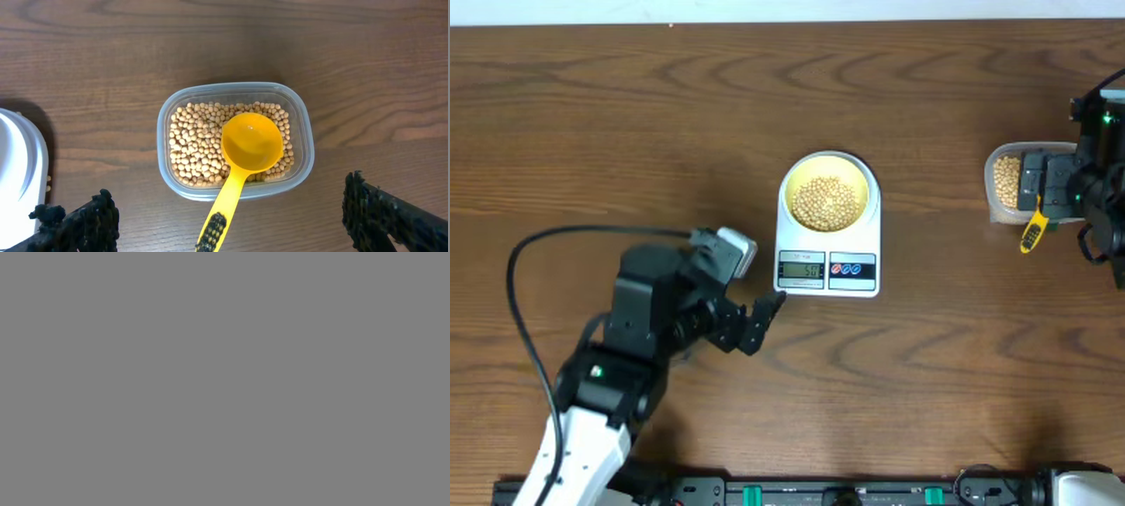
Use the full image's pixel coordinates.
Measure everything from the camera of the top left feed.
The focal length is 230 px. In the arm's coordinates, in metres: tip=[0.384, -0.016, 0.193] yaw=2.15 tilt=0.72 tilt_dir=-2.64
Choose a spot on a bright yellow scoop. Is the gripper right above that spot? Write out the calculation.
Bright yellow scoop: at (252, 143)
Spot straight below the gripper: (212, 198)
Error right in the image ≈ 0.042 m
Error up in the image ≈ 0.059 m
Image right, in the arm's axes = (cos(yaw), sin(yaw)) = (cos(2.15), sin(2.15)) = (-0.547, 0.837)
Image up, in the arm's axes = (-sin(yaw), cos(yaw)) = (-0.837, -0.547)
Move = error right * image right + error up * image up = 0.042 * (-0.547, 0.837) + 0.059 * (-0.837, -0.547) = (-0.072, 0.003) m
Target = tip + move = (0.384, -0.016) + (-0.072, 0.003) = (0.312, -0.013) m
Distance to move = sqrt((-0.072)^2 + 0.003^2) = 0.072 m
Lined up (within 0.02 m)? 0.072 >= 0.02, so no
